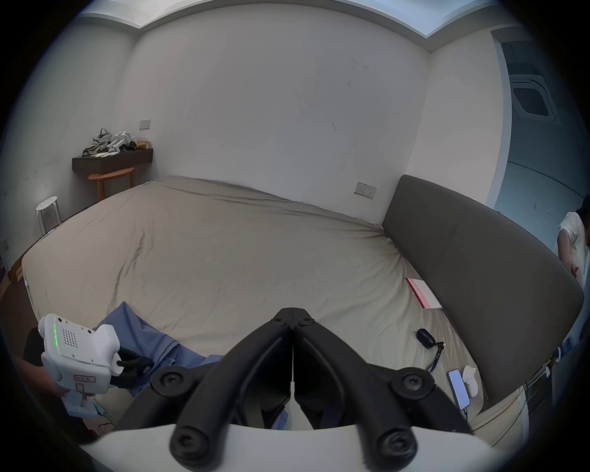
Q: Work out how far the spot at <297, 119> is from the camera's viewpoint.
A) 63.1 cm
B) 194.4 cm
C) 110.8 cm
A: C)
Q: Seen from the camera, which is farther off, the spot at <294, 269> or the spot at <351, 161>?
A) the spot at <294, 269>
B) the spot at <351, 161>
A: B)
Q: How distant is the spot at <267, 182> from the spot at <351, 161>?
A) 99.2 cm
B) 68.5 cm
C) 143.6 cm
A: B)
Q: Compute the norm of the vector from the spot at <294, 269> to the spot at <350, 171>.
A) 45.3 cm
B) 98.8 cm
C) 20.8 cm
D) 9.5 cm
A: B)
Q: How far off is the spot at <297, 119> from the spot at <284, 102>?
A) 4.6 cm
B) 17.6 cm
C) 9.1 cm
A: B)
Q: For this photo, is the spot at <410, 250> or the spot at <350, 171> closer to the camera?
A) the spot at <410, 250>
B) the spot at <350, 171>
A: A)
Q: How far does the spot at <284, 102> lie from the point of view of this shot?
A) 175.5 cm
B) 104.7 cm
C) 62.5 cm
D) 294.3 cm
A: B)
